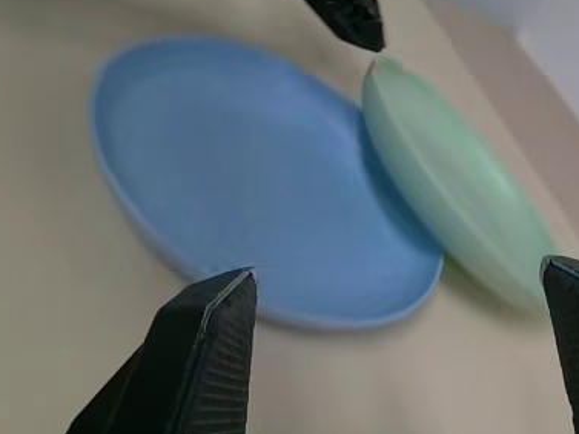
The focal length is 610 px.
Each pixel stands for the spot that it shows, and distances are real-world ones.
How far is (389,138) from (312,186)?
5.0 cm

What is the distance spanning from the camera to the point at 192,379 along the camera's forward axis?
0.07 m

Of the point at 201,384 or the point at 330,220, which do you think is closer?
the point at 201,384

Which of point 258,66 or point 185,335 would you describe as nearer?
point 185,335

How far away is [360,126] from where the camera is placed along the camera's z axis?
38.5 cm

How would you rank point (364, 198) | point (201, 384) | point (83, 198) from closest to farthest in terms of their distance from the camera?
point (201, 384) < point (83, 198) < point (364, 198)

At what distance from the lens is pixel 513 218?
441 mm

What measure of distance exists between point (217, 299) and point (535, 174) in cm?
52.3

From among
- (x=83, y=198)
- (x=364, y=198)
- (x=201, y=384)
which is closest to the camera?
(x=201, y=384)

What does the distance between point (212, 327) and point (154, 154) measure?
216 millimetres

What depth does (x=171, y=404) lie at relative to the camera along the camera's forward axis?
6.4cm

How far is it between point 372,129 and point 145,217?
0.15m

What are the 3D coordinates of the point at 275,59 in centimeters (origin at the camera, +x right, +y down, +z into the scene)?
(-0.7, -9.4, 36.9)

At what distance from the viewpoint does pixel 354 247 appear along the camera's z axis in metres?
0.32

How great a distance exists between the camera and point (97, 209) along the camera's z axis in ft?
0.84

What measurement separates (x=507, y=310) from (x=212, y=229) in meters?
0.20

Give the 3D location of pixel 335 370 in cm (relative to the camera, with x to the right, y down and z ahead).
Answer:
(2.0, 6.7, 26.3)

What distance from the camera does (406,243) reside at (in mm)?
340

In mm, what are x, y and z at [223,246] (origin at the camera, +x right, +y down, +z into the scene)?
(-28, 13, 267)

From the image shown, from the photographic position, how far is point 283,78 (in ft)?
1.22

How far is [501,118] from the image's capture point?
594mm

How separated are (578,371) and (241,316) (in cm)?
5.0

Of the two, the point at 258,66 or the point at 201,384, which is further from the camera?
the point at 258,66
